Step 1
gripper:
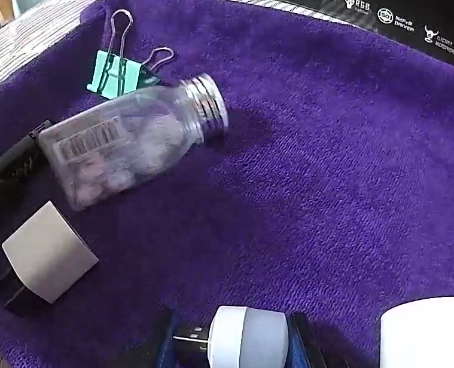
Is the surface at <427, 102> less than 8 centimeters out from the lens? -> No
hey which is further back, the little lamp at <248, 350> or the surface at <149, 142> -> The surface at <149, 142>
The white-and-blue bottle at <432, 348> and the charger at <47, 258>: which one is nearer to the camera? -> The white-and-blue bottle
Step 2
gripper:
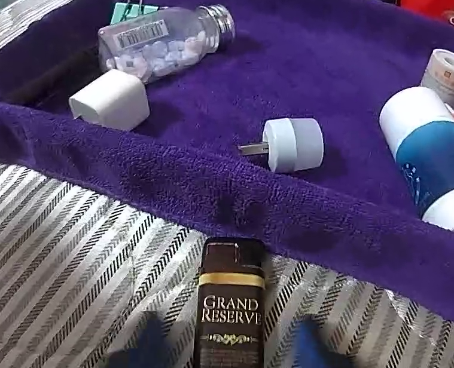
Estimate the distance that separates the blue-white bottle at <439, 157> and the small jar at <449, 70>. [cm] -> 9.3 centimeters
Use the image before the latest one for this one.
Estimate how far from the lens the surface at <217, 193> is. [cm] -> 16.1 centimeters
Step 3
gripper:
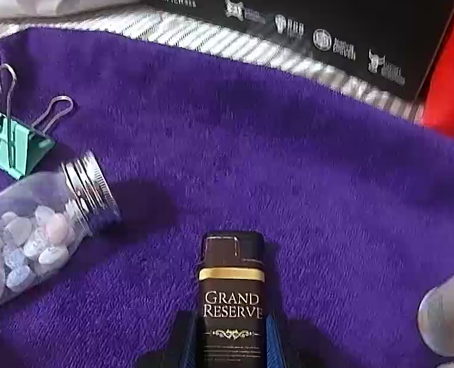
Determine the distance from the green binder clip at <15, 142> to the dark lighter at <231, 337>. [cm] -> 13.6 centimeters
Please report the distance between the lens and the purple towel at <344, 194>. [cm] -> 15.5 centimeters
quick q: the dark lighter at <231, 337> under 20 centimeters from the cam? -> Yes
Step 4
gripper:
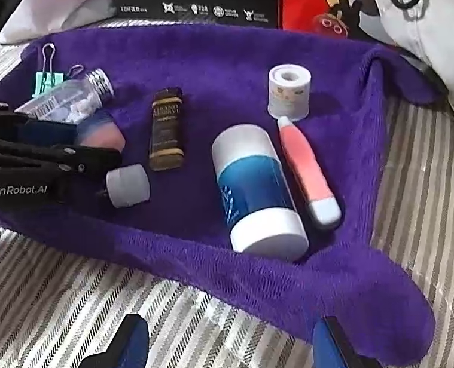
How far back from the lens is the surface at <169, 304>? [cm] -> 18.2 centimeters
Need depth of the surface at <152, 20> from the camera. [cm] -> 40.7 centimeters
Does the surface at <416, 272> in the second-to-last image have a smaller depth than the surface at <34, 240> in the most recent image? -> Yes
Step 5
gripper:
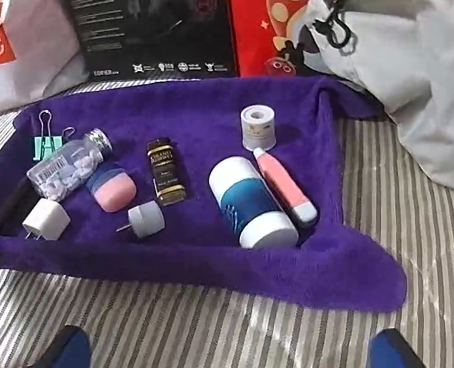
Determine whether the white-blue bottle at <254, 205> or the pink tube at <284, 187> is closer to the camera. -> The white-blue bottle
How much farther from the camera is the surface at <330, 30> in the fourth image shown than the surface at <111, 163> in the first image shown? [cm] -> 15.1 centimeters
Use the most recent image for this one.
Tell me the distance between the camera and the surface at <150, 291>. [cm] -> 24.1 centimeters
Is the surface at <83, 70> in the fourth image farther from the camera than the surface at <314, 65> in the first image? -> Yes
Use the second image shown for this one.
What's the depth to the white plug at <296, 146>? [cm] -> 14.7 centimeters
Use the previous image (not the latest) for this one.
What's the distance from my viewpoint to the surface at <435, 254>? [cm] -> 18.2 centimeters
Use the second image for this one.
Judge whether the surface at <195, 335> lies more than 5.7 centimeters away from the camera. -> Yes
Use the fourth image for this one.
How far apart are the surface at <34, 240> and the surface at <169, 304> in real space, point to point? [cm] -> 10.4 centimeters
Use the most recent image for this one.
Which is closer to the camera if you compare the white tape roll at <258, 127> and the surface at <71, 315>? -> The surface at <71, 315>
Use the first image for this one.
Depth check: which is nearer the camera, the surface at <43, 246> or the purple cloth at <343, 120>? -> The surface at <43, 246>
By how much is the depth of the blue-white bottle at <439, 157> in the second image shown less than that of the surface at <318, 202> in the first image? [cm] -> 2.7 centimeters
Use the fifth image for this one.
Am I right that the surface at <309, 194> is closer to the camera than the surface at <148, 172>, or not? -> Yes
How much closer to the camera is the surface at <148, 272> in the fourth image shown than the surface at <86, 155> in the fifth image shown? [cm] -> 12.8 centimeters
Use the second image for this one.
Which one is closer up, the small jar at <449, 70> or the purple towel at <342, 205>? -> The purple towel
